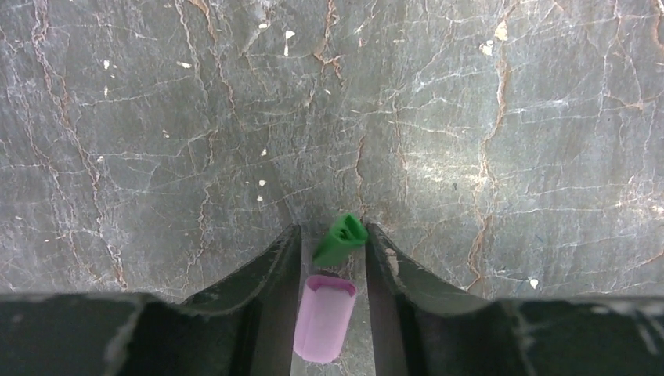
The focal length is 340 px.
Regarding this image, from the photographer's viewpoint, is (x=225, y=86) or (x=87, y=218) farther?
(x=87, y=218)

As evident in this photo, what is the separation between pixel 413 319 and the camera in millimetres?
62

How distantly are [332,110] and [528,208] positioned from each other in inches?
3.67

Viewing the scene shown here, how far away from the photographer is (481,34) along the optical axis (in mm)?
124

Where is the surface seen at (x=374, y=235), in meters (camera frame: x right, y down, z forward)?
(0.014, 0.017, 0.125)

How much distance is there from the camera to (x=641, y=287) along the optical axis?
154mm

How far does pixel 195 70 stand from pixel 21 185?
0.332 feet

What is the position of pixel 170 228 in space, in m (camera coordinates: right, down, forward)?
(-0.077, 0.018, 0.156)

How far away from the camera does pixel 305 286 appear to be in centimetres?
14.9

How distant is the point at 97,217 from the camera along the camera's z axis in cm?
15.6

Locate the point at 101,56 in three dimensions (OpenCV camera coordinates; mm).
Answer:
(-94, -53, 133)

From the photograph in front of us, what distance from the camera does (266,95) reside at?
0.443 feet

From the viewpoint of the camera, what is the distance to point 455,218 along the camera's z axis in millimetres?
147

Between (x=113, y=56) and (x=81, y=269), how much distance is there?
10.6 cm

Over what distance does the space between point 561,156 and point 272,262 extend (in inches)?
4.78

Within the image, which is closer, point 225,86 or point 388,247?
point 388,247

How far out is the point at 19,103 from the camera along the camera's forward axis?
5.56 inches

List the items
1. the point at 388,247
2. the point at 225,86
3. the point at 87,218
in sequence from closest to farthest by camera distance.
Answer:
the point at 388,247
the point at 225,86
the point at 87,218

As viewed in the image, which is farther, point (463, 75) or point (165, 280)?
point (165, 280)

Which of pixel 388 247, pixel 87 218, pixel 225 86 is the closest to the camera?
pixel 388 247

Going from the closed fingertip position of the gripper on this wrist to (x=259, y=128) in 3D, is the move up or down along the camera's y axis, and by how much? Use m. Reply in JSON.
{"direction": "up", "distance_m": 0.043}

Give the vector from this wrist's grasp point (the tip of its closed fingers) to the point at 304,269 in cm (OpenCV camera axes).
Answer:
(-1.4, 1.9, 1.0)

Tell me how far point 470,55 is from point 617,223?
0.320 feet

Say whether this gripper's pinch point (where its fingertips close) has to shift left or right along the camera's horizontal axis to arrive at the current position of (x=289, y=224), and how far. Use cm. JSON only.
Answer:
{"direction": "left", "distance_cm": 2.0}

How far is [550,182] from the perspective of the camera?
0.460 feet

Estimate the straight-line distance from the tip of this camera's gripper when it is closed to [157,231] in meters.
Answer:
0.08

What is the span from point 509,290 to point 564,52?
0.339ft
